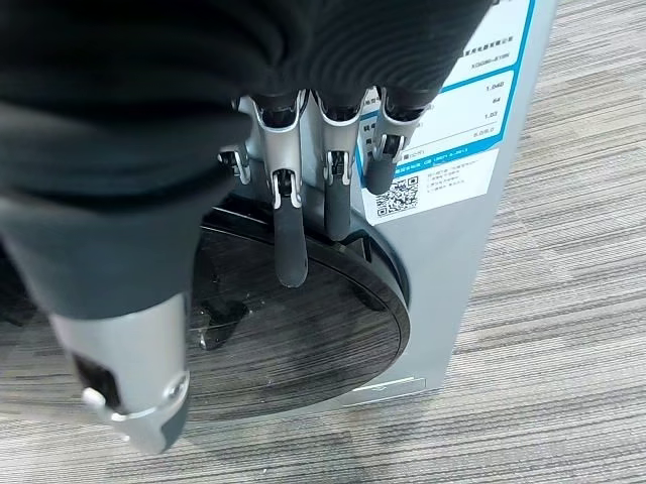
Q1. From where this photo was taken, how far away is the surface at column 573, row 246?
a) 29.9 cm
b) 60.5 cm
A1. b

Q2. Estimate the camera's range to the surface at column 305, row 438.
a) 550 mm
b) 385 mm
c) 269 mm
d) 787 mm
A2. a

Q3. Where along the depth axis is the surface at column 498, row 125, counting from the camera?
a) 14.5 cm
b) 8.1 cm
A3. a

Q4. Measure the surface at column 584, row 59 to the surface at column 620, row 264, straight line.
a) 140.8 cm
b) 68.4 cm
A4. b

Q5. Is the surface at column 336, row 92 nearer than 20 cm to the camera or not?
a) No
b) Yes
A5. b

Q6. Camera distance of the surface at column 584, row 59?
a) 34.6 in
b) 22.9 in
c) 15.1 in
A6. a

